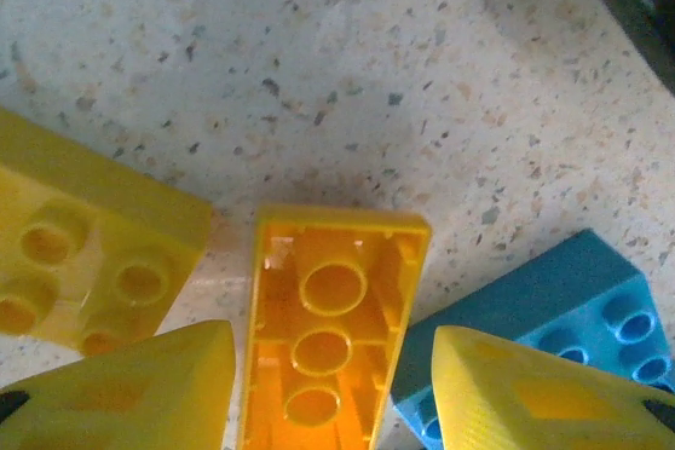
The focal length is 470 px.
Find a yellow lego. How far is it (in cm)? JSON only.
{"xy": [55, 237], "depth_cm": 8.0}
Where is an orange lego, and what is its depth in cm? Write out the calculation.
Pixel: (327, 340)
Endpoints: (249, 332), (399, 345)
Size in pixels = sqrt((399 - 249)^2 + (345 - 332)^2) = 151 px
Actual size: about 3.0 cm
Depth = focal length * actual size / size in pixels = 470 * 3.0 / 151 = 9.3 cm
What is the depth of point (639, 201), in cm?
11.7
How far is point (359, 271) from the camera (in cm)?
8.8
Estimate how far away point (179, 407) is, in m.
0.064
